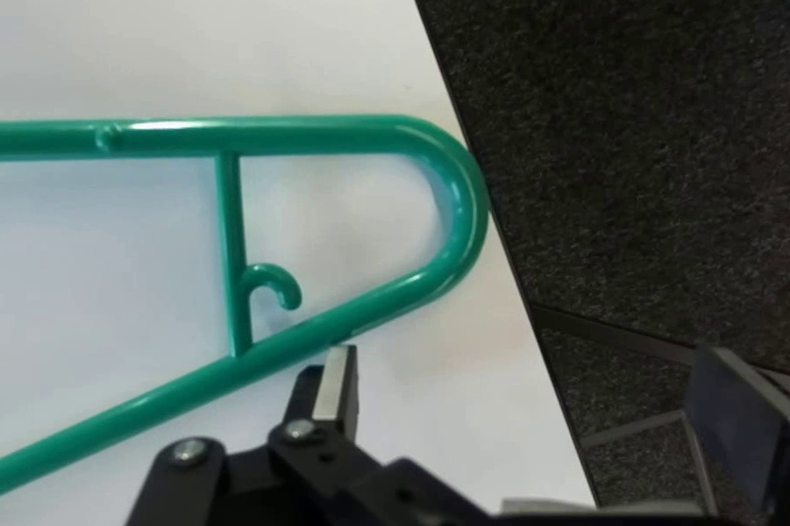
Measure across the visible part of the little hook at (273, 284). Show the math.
Actual size ≈ 1.6 cm
Opposite edges: (243, 272), (302, 296)
Size in the image = √((302 − 243)² + (296 − 272)²) = 64 px
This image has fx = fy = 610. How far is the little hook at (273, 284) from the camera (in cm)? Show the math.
Distance = focal length × actual size / size in the image = 610 × 1.6 / 64 = 15.2 cm
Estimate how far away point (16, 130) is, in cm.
13.6
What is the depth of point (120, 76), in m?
0.144
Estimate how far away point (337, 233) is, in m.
0.150
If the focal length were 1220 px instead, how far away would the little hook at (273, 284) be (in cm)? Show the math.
Distance = focal length × actual size / size in the image = 1220 × 1.6 / 64 = 30.5 cm
